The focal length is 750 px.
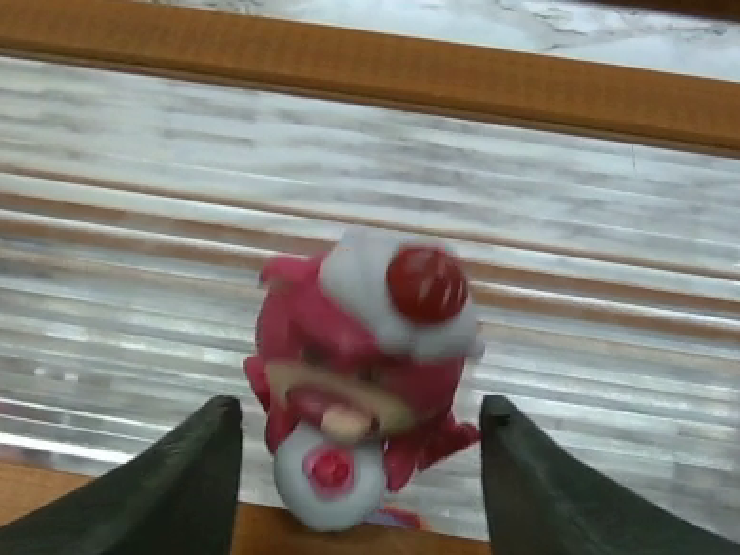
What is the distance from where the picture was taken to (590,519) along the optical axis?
82 millimetres

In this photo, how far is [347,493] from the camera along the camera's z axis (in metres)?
0.13

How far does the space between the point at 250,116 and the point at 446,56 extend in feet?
0.66

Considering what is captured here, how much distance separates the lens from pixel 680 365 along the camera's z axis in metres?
0.33

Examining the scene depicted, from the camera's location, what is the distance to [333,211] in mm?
359

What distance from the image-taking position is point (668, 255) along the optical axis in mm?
348

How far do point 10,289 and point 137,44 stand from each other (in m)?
0.19

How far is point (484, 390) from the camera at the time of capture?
0.32 m

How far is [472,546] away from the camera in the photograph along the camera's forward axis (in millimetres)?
149

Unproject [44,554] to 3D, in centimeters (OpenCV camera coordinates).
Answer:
(-3.3, 2.8, 7.5)

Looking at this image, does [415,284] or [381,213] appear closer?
[415,284]

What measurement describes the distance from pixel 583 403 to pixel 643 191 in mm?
114

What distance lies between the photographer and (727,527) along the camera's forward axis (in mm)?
299

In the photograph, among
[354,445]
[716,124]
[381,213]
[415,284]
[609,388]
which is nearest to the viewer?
[415,284]

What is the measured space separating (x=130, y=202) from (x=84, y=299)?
52 mm

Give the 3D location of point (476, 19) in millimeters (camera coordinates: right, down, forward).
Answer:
(57, -137, 404)

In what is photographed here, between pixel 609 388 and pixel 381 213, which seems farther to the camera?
pixel 381 213

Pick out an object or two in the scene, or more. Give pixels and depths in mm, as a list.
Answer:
- white cap [360, 278]: 113 mm
